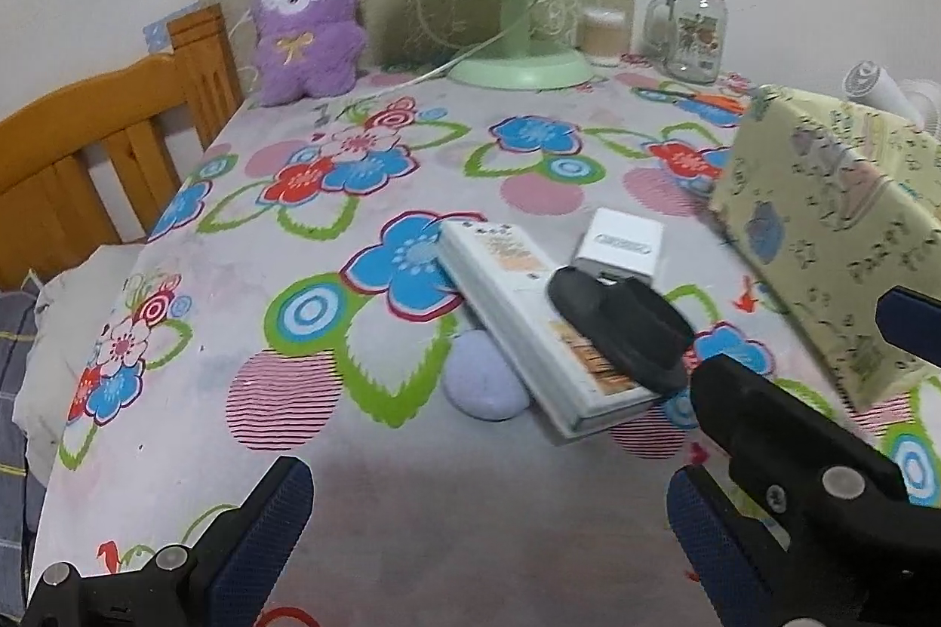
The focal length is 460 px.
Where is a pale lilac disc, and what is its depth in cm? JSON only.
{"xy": [484, 375], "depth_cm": 18.3}
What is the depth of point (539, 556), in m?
0.143
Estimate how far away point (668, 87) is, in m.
0.468
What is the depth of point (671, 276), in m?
0.234
